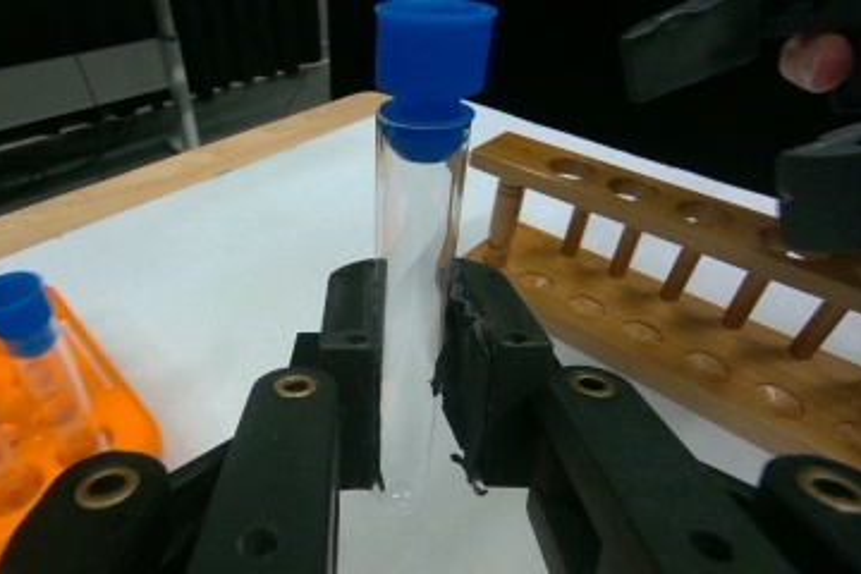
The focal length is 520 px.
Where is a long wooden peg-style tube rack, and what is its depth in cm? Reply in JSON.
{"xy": [752, 376], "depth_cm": 23.8}
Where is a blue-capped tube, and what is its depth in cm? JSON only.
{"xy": [431, 32], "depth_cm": 5.6}
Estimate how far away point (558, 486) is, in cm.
6.9
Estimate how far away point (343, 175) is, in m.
0.417
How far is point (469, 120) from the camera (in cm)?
6.4
